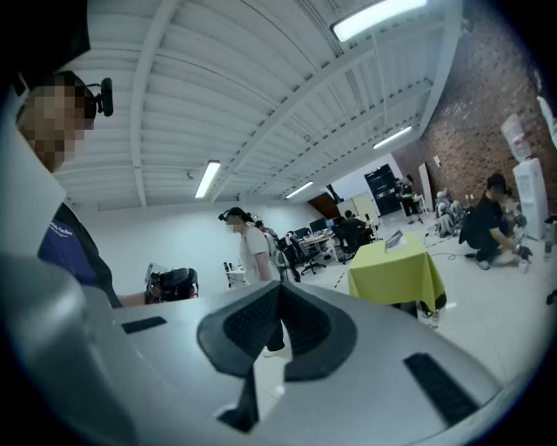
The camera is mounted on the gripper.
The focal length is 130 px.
the book located at <394, 240> camera depth: 0.89 metres
camera depth of pixel <359, 160>: 3.93 metres
pixel <315, 254> depth value: 3.39 metres
pixel <224, 136> vs pixel <327, 280> farther: pixel <327, 280>
farther one between pixel <262, 131> and pixel <334, 263>: pixel <334, 263>
pixel <237, 158> z-depth: 2.39 metres
